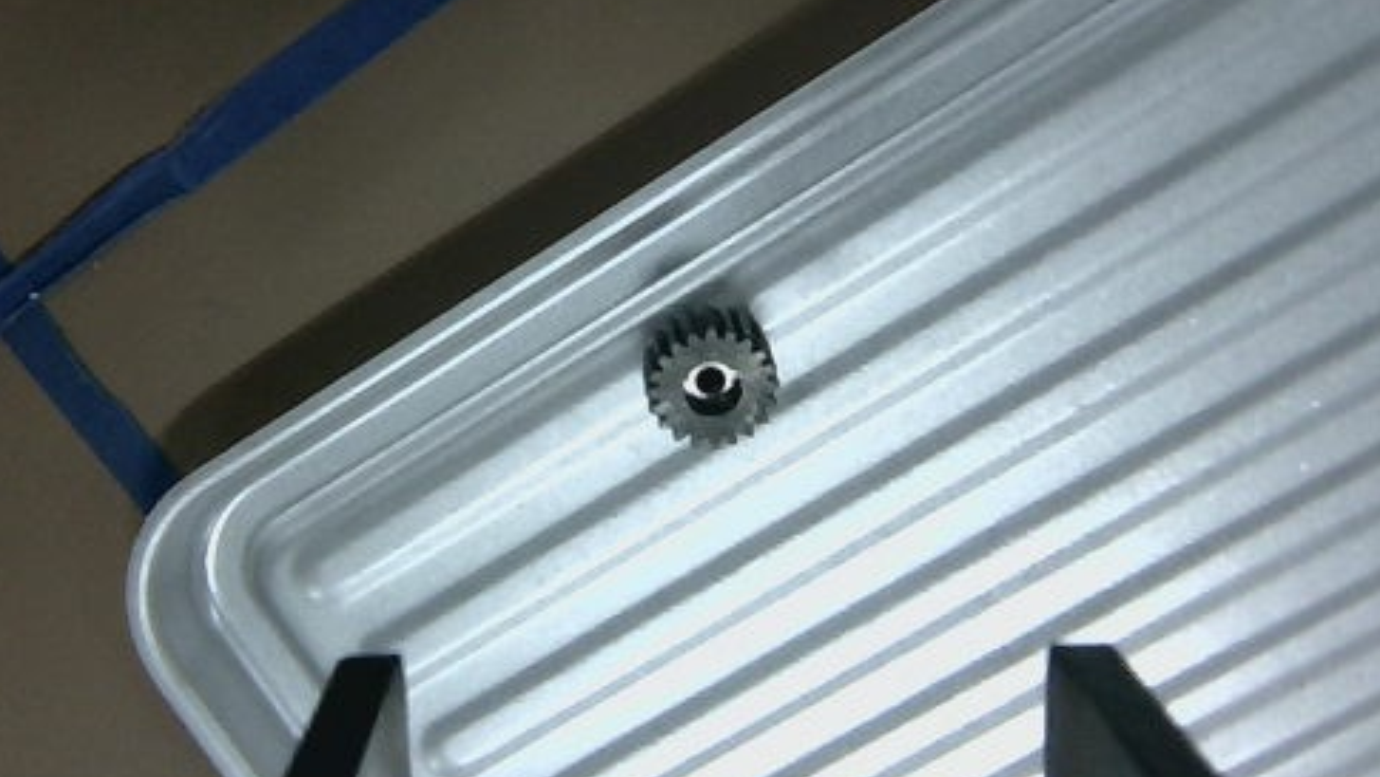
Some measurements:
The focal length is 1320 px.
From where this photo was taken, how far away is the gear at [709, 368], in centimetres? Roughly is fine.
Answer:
22 cm.
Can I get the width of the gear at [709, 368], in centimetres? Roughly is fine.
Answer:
2 cm.
